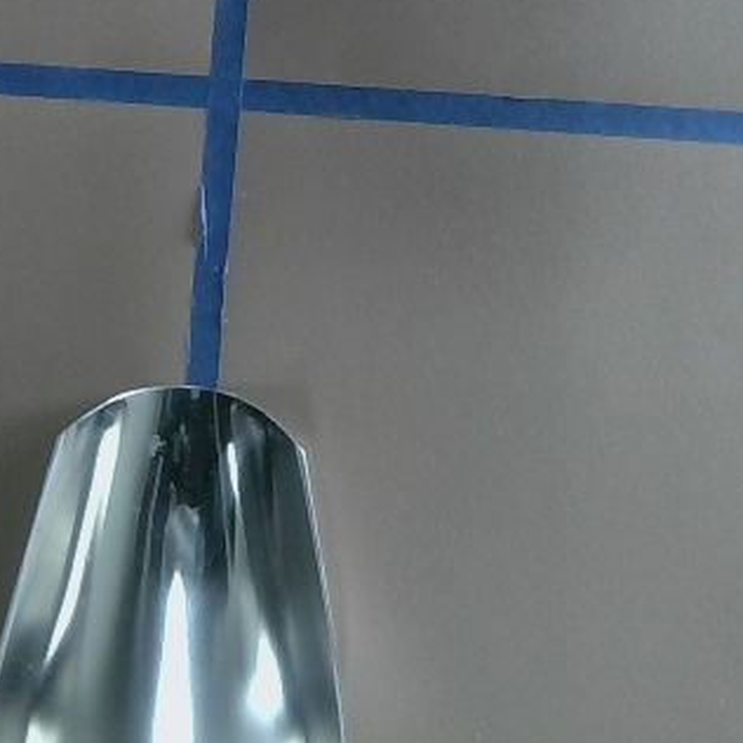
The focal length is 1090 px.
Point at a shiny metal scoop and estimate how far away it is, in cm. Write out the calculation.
Position in the image: (170, 605)
Edges: (15, 588), (325, 588)
Size in the image = 325 − 15 = 310 px
Actual size ≈ 8.7 cm
Depth = focal length × actual size ÷ size in the image = 1090 × 8.7 ÷ 310 = 30.6 cm
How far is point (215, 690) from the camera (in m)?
0.304
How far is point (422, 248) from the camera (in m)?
0.329
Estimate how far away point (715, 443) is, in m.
0.325
